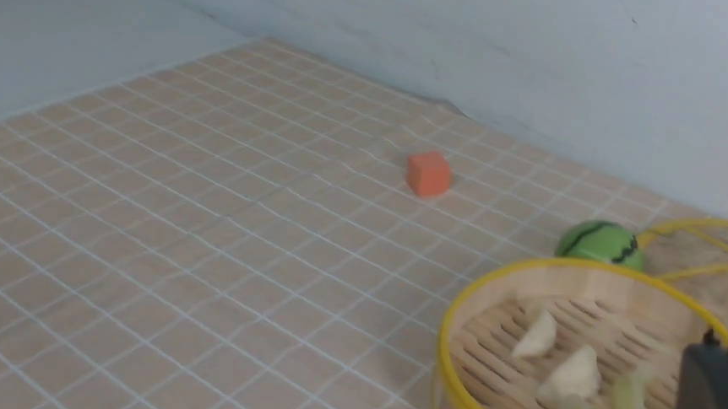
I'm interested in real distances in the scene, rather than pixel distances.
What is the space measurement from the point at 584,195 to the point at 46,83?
2.332 ft

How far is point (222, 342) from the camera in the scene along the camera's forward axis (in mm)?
629

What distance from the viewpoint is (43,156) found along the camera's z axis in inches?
34.99

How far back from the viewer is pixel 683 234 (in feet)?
2.339

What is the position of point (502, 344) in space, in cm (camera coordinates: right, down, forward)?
(10.6, 10.7, 57.8)

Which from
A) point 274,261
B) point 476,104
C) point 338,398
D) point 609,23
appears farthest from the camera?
point 476,104

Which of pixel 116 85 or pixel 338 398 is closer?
pixel 338 398

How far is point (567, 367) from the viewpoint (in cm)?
53.4

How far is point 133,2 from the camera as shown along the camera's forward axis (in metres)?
1.332

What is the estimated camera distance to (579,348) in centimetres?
57.8

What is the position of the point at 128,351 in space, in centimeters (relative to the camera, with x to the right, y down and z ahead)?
(-18.5, 11.6, 62.2)

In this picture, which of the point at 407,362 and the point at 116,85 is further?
the point at 116,85

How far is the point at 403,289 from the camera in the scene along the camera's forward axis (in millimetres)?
687

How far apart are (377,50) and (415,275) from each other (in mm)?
448

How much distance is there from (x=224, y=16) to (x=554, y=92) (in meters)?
0.603

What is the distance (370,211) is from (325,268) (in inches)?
4.21

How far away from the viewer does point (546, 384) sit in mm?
539

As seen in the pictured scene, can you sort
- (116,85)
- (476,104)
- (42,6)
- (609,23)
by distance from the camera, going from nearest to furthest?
1. (609,23)
2. (476,104)
3. (116,85)
4. (42,6)

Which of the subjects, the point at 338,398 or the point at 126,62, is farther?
the point at 126,62

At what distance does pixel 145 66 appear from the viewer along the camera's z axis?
1.099 m

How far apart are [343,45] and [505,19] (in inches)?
11.18

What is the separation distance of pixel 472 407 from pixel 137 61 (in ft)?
2.671

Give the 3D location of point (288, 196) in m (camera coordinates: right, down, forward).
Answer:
(-0.080, -0.008, 0.821)
